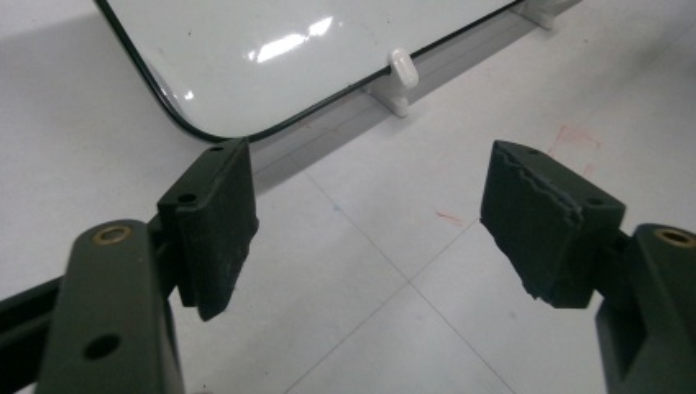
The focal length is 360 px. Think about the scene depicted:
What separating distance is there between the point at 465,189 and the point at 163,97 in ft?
0.50

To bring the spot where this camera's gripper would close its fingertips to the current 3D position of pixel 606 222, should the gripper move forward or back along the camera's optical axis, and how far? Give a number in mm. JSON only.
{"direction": "back", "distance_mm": 33}

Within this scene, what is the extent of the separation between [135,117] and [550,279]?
21.4 centimetres

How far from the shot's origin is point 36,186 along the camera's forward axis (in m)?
0.17

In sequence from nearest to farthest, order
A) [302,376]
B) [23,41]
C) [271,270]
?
[302,376] → [271,270] → [23,41]

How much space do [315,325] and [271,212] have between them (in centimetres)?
5.9

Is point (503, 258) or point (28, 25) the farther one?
point (28, 25)

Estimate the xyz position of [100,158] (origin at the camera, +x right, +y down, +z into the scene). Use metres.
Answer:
(-0.128, -0.020, 0.183)

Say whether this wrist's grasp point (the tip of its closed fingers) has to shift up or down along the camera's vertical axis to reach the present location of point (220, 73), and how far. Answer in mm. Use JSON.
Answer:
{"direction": "up", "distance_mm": 49}

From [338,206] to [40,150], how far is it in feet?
0.52

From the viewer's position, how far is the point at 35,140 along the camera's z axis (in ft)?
0.61

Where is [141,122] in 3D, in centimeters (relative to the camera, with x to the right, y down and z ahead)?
(-11.6, -4.2, 19.9)

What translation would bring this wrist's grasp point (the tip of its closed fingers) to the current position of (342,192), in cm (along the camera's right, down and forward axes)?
(-0.8, 0.2, 7.8)

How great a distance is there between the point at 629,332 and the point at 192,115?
0.15m

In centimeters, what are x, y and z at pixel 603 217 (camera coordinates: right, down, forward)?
(5.4, 0.4, 7.4)

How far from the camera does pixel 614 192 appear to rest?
202 millimetres

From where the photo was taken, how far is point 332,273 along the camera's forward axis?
0.16 metres

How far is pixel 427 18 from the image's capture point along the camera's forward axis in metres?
0.21

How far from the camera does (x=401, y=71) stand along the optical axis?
0.19m

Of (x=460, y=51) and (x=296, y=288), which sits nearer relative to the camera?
(x=296, y=288)

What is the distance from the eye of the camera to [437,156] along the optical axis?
0.20 meters

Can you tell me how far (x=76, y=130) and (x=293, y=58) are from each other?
127mm

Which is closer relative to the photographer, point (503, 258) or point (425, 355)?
point (425, 355)

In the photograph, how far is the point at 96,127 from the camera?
19.4 cm

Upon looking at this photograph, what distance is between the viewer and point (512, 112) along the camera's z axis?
231 millimetres

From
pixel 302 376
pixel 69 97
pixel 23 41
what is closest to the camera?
pixel 302 376

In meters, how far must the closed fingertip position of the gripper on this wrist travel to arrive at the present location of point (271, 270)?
0.07
